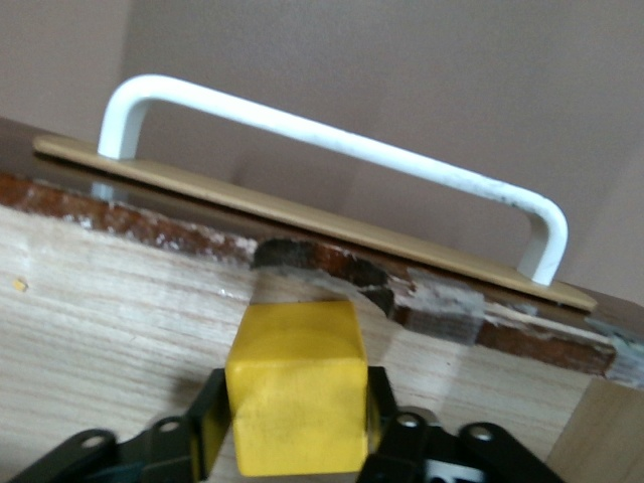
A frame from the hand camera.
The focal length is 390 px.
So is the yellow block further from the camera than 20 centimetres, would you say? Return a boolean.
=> False
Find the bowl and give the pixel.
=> I can't see the bowl here.
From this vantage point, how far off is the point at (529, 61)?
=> Roughly 25.6 centimetres.
